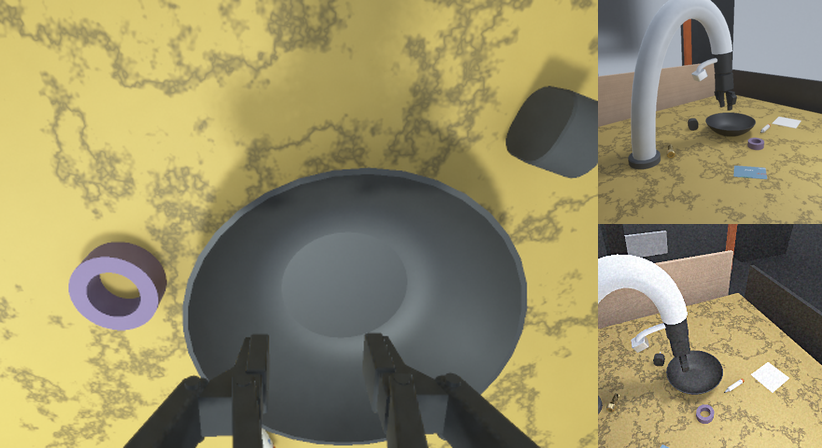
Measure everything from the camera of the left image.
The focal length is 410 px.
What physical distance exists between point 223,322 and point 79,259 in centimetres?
10.0

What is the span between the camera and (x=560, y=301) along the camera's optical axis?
0.896 ft

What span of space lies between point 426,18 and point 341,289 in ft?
0.520

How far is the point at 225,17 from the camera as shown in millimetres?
197

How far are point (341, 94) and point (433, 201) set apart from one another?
7.4 cm

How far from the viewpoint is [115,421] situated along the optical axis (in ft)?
1.031

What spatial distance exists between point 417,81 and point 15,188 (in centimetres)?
23.2

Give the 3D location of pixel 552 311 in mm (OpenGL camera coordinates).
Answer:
(171, -59, -277)

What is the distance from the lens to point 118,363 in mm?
290

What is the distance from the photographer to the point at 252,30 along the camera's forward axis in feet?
0.656

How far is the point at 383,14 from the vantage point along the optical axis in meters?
0.198

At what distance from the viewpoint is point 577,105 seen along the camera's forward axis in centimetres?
18.0

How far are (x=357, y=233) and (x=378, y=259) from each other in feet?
0.074

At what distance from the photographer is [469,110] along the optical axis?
0.717ft

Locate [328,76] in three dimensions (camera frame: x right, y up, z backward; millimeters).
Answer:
(15, 76, -210)

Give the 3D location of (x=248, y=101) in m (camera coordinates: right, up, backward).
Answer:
(-0.027, 0.065, -0.214)

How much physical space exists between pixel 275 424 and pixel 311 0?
9.60 inches

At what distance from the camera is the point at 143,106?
214mm
